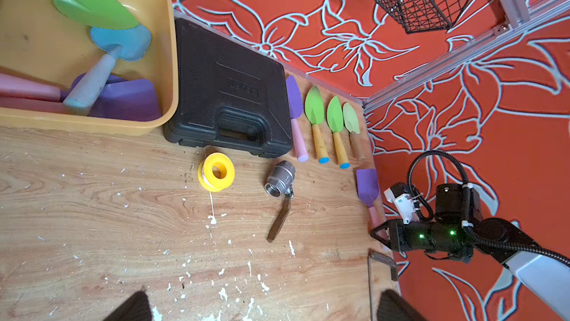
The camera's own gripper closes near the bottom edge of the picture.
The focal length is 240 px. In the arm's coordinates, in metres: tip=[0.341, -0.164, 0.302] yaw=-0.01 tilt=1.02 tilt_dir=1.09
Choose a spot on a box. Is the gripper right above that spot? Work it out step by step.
Box: pixel (30, 119)
Spot straight below the gripper: (133, 282)
Error right in the image ≈ -0.132 m
Error up in the image ≈ 0.145 m
Image right, in the arm's axes = (cos(yaw), sin(yaw)) = (cos(-0.01), sin(-0.01)) = (1.000, -0.010)
Image up, in the arm's axes = (-sin(yaw), cos(yaw)) = (0.010, 1.000)
Move = error right · image right + error up · image up = -0.132 · (1.000, -0.010) + 0.145 · (0.010, 1.000) = (-0.131, 0.146) m
Goal = tip + move = (0.341, -0.164) + (-0.131, 0.146) = (0.210, -0.018) m
Distance to move = √((-0.131)² + 0.146²) = 0.196 m
Lined up (within 0.02 m)? 0.196 ≥ 0.02, so no
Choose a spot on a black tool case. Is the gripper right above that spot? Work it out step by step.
Black tool case: pixel (228, 87)
Spot straight below the gripper: (133, 282)
Error right in the image ≈ 0.080 m
Error up in the image ≈ 0.280 m
Image right, in the arm's axes = (cos(yaw), sin(yaw)) = (cos(-0.01), sin(-0.01)) = (1.000, -0.010)
Image up, in the arm's axes = (-sin(yaw), cos(yaw)) = (0.010, 1.000)
Move = error right · image right + error up · image up = 0.080 · (1.000, -0.010) + 0.280 · (0.010, 1.000) = (0.083, 0.279) m
Goal = tip + move = (0.341, -0.164) + (0.083, 0.279) = (0.424, 0.115) m
Distance to move = √(0.083² + 0.279²) = 0.291 m
Lined up (within 0.02 m)? 0.291 ≥ 0.02, so no
